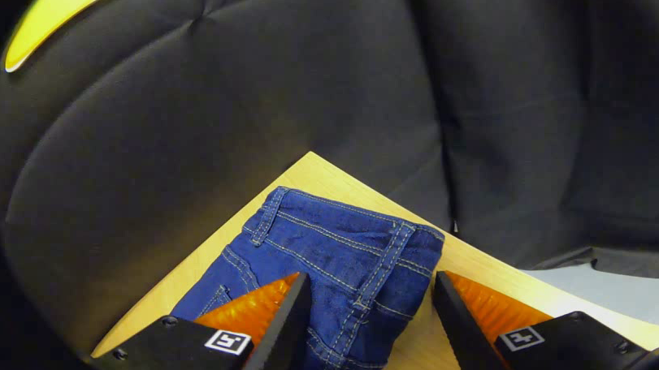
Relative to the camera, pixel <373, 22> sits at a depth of 29.2 centimetres.
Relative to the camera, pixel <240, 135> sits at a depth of 29.5 centimetres.
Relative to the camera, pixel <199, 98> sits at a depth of 23.0 centimetres.
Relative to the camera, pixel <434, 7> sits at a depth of 32.4 centimetres.
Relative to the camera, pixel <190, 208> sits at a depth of 30.3 centimetres.
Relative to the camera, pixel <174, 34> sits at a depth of 16.7 centimetres.
